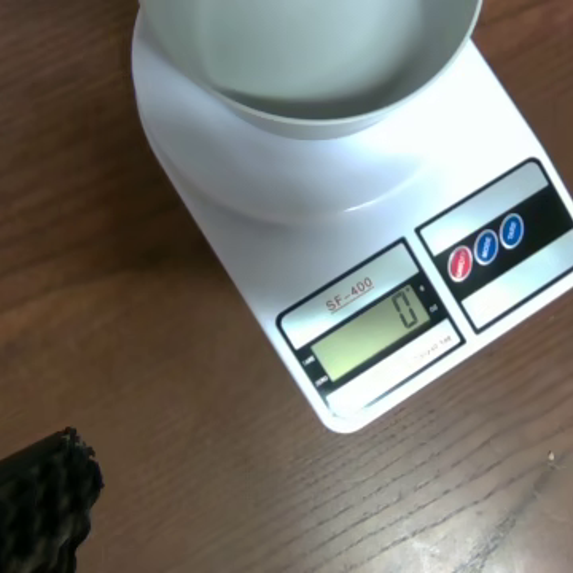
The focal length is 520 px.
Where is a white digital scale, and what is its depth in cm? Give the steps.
Pixel: (398, 237)
Opposite edges: (212, 244), (490, 71)
Size in the image = √((490 − 212)² + (244 − 71)²) = 327 px
Actual size ≈ 15.0 cm
Depth = focal length × actual size / size in the image = 520 × 15.0 / 327 = 23.9 cm
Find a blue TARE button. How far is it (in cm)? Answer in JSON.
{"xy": [513, 228], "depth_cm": 23.6}
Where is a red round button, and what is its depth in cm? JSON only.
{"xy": [459, 263], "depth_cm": 23.3}
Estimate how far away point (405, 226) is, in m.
0.229
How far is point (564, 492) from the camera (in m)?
0.243
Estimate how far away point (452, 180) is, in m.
0.233
